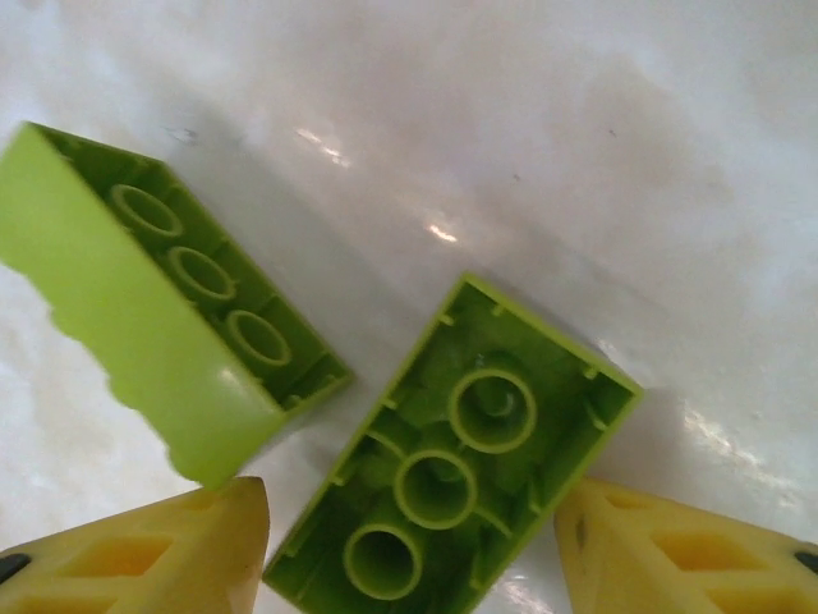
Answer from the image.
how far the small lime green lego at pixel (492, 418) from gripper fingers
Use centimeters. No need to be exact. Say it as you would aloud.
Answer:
Two centimetres
